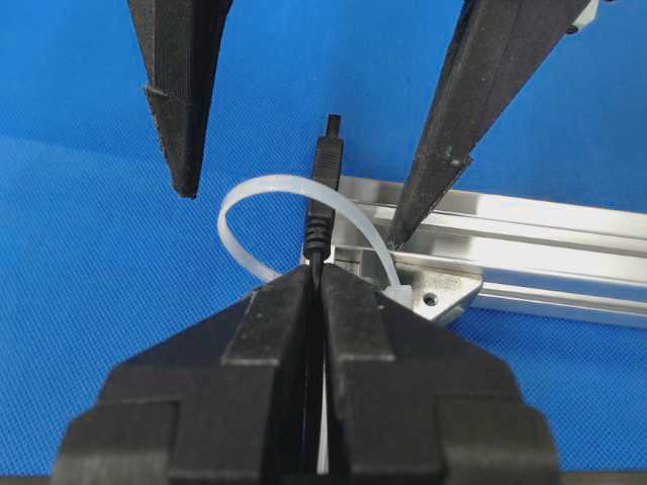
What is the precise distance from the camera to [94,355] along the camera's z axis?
19.7 centimetres

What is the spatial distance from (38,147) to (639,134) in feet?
0.717

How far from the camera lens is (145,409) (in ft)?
0.264

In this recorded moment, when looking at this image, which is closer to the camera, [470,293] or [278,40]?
[470,293]

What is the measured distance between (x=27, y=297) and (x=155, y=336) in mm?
43

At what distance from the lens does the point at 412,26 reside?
270 millimetres

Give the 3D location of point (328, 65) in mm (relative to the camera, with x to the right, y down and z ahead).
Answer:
(4, -73, 259)

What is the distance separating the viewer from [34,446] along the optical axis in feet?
0.601

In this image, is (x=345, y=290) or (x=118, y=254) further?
(x=118, y=254)

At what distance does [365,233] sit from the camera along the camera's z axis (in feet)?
0.483

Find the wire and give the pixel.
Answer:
(320, 197)

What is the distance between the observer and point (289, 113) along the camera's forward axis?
0.805 ft

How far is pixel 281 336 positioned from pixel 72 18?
22.1 centimetres

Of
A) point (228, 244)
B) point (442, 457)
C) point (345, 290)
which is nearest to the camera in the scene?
point (442, 457)

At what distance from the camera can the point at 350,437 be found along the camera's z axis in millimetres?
78

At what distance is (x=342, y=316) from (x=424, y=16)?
7.84 inches

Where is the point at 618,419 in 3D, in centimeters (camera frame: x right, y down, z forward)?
(8.7, 4.9, 19.0)

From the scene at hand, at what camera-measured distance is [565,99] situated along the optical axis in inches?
9.87
